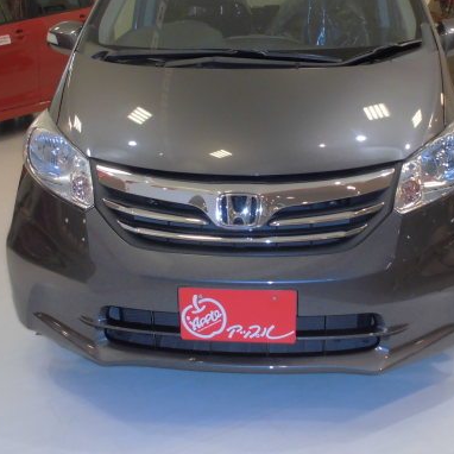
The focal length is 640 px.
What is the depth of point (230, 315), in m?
1.795
